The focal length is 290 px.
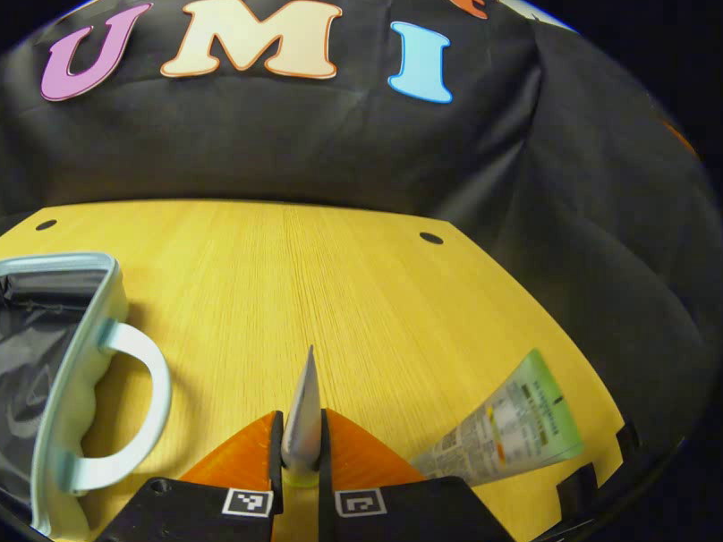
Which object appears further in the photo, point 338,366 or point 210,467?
point 338,366

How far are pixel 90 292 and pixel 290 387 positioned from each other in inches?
8.94

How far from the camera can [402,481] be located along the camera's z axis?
70 millimetres

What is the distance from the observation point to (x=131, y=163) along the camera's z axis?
0.421 m

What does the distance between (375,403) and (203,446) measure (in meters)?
0.148

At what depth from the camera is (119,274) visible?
0.183 m

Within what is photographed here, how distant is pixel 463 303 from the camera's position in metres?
0.415

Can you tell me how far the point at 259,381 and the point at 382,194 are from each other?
0.571 metres

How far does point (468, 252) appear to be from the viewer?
0.610m

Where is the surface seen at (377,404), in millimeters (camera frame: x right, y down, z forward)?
(18, 130, 224)

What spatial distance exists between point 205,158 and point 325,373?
0.530 metres

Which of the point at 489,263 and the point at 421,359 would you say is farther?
the point at 489,263

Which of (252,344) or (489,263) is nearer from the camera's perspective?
(252,344)

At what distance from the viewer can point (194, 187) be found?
51.9 cm

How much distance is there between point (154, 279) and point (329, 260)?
0.252 m

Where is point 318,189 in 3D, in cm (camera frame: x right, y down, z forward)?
(-9.1, -21.1, 61.9)

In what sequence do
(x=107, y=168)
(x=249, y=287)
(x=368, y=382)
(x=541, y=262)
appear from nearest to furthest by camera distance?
(x=368, y=382) < (x=249, y=287) < (x=107, y=168) < (x=541, y=262)

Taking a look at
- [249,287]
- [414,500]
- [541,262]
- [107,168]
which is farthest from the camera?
[541,262]

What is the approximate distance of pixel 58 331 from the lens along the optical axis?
154mm

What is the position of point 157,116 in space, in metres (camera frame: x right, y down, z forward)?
(-0.376, -0.372, 0.384)

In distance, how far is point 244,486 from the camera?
59mm

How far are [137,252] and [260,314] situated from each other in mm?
240

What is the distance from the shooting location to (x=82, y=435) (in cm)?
8.7
